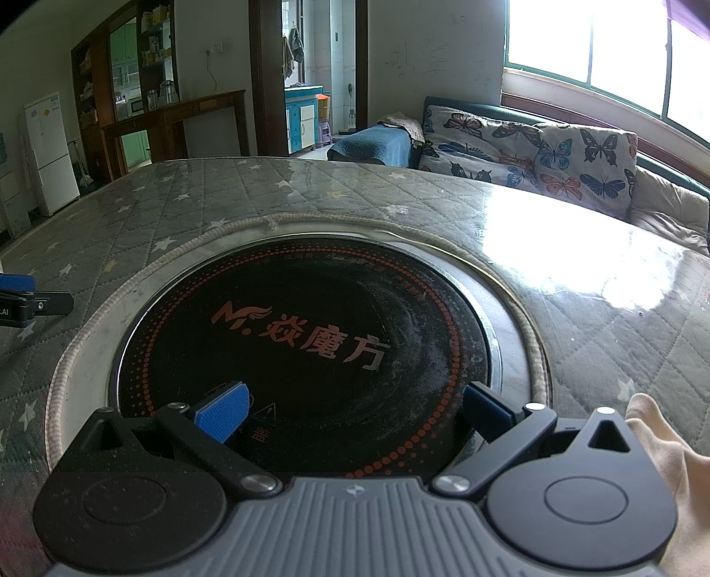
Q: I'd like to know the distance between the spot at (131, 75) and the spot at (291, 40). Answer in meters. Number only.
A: 2.22
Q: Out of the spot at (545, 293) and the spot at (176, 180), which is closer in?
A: spot at (545, 293)
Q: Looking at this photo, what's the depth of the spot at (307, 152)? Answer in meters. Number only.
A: 3.17
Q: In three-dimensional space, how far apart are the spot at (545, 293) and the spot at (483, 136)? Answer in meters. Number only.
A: 1.48
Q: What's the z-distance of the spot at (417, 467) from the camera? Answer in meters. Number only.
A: 0.11
